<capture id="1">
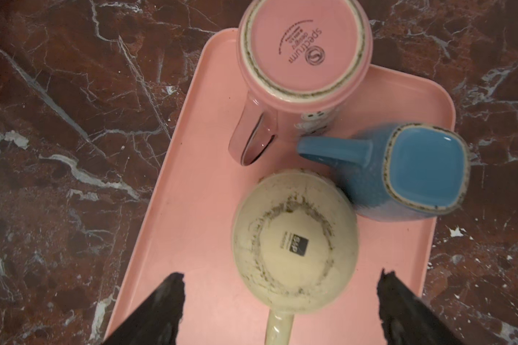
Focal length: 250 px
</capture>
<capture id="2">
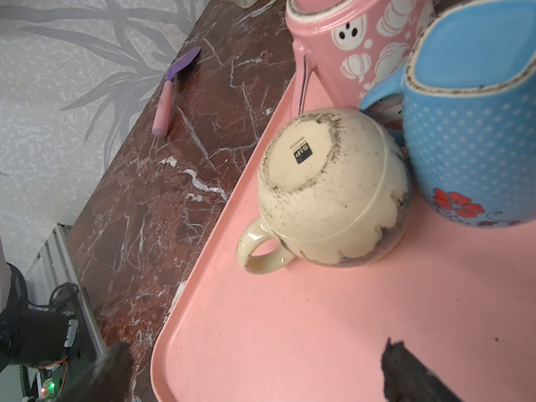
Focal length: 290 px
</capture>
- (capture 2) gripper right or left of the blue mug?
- left
